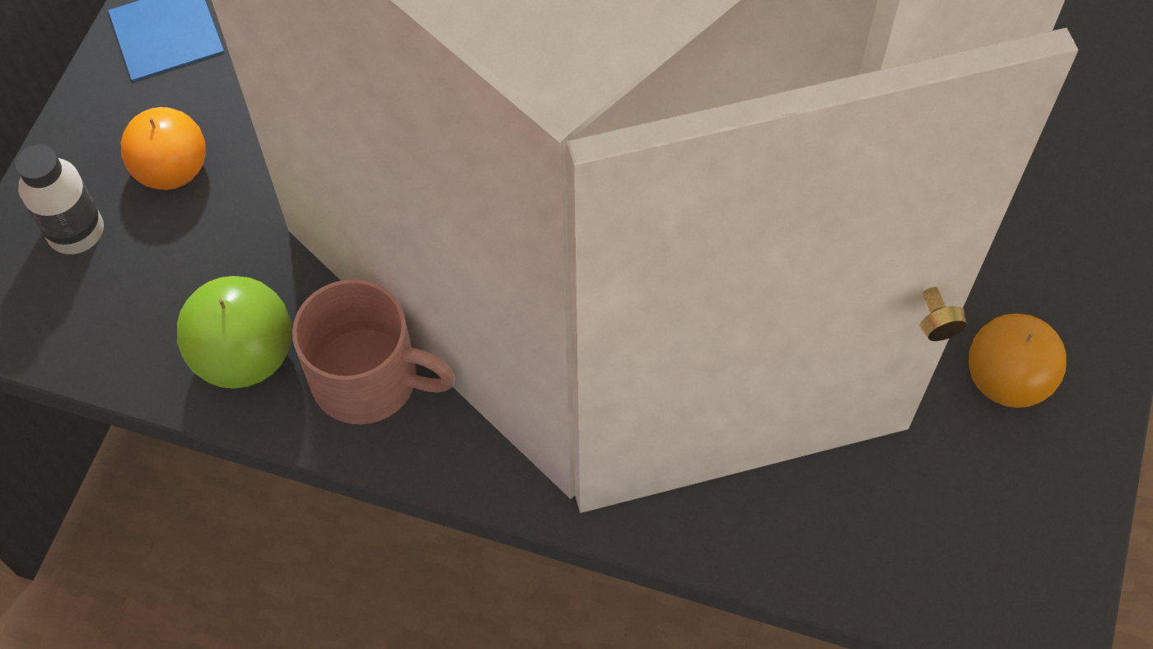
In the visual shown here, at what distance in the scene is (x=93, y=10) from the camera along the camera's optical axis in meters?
1.522

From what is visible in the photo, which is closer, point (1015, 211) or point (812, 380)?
point (812, 380)

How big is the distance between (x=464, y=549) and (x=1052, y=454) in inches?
31.29

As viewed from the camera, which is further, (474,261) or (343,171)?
(343,171)

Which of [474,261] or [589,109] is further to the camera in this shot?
[474,261]

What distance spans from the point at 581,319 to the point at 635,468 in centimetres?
24.0

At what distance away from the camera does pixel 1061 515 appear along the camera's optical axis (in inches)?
43.54

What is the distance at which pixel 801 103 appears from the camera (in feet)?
2.377

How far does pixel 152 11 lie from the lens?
4.336 feet

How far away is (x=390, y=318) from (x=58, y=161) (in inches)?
10.73

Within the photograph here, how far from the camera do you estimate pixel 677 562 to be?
1092mm

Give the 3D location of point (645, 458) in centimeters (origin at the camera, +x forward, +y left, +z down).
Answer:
(104.8, -4.7, 9.1)

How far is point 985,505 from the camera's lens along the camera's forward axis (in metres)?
1.110

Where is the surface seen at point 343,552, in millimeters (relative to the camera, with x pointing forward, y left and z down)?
(1746, 264, 257)

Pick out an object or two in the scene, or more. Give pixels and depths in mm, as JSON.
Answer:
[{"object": "mug", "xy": [357, 344], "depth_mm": 1170}]

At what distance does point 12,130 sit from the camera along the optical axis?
1.439m

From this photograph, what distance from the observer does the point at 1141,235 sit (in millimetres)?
1213

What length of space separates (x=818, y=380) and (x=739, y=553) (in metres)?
0.158
